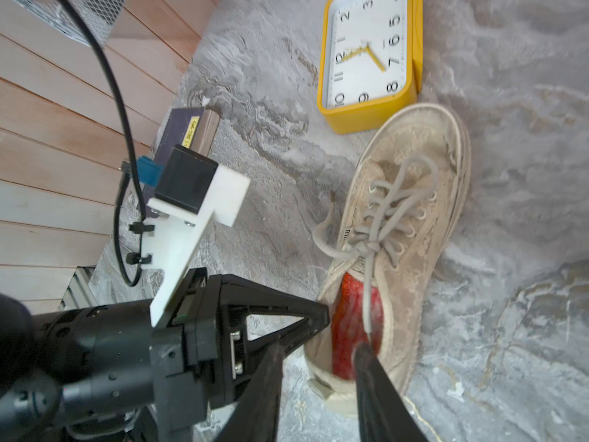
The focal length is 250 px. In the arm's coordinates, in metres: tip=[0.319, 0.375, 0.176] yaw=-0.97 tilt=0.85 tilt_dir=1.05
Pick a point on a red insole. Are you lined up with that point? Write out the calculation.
Red insole: pixel (345, 318)
Where the gripper would land if lowered straight down: (377, 331)
Gap right in the image ≈ -0.023 m
Gap up in the image ≈ 0.006 m
Image right, in the arm's axes = (cos(yaw), sin(yaw)) = (cos(-0.97), sin(-0.97)) = (0.565, -0.825)
Image up, in the arm's axes = (-sin(yaw), cos(yaw)) = (0.825, 0.565)
Move = gap right * image right + gap up * image up = -0.023 * (0.565, -0.825) + 0.006 * (0.825, 0.565) = (-0.008, 0.022) m
New position = tip + move = (0.319, 0.375) + (-0.008, 0.022) = (0.311, 0.397) m
Distance to move = sqrt((-0.008)^2 + 0.022^2) = 0.023 m
Lined up (within 0.02 m)? 0.023 >= 0.02, so no
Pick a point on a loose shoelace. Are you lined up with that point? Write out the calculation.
Loose shoelace: pixel (368, 291)
Where the gripper would land if lowered straight down: (377, 331)
Gap right in the image ≈ -0.002 m
Gap up in the image ≈ 0.024 m
Image right, in the arm's axes = (cos(yaw), sin(yaw)) = (cos(-0.97), sin(-0.97)) = (0.565, -0.825)
Image up, in the arm's axes = (-sin(yaw), cos(yaw)) = (0.825, 0.565)
Move = gap right * image right + gap up * image up = -0.002 * (0.565, -0.825) + 0.024 * (0.825, 0.565) = (0.019, 0.015) m
New position = tip + move = (0.319, 0.375) + (0.019, 0.015) = (0.338, 0.390) m
Distance to move = sqrt(0.019^2 + 0.015^2) = 0.024 m
Lined up (within 0.02 m)? 0.024 >= 0.02, so no
